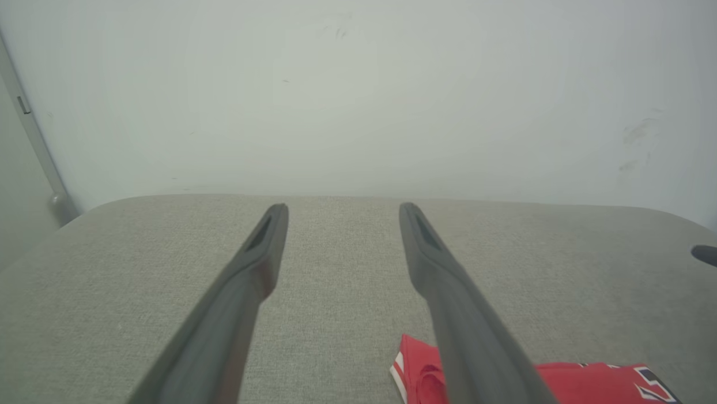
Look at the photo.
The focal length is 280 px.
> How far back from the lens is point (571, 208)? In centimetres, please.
49.2 cm
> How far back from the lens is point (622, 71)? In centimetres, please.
59.3 cm
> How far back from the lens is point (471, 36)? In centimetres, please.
54.1 cm
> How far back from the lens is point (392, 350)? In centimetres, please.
24.2 cm
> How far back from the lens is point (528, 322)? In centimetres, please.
27.3 cm
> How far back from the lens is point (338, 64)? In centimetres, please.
55.1 cm
